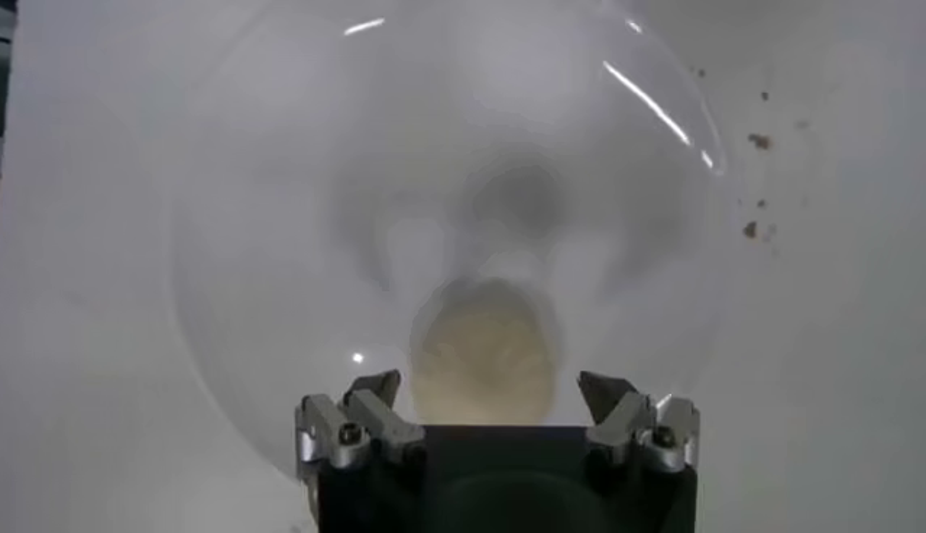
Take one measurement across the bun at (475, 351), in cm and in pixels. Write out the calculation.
Actual size: about 8.8 cm
Edge pixels: (411, 351), (559, 351)
Apparent size = 559 - 411 = 148 px
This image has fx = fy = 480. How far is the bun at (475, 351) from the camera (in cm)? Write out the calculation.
Depth = focal length * actual size / apparent size = 480 * 8.8 / 148 = 28.5 cm
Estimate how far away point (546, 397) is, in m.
0.285
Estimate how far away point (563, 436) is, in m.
0.159
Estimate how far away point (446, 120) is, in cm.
27.7
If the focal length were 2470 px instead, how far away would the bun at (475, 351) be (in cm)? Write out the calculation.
Depth = focal length * actual size / apparent size = 2470 * 8.8 / 148 = 146.9 cm
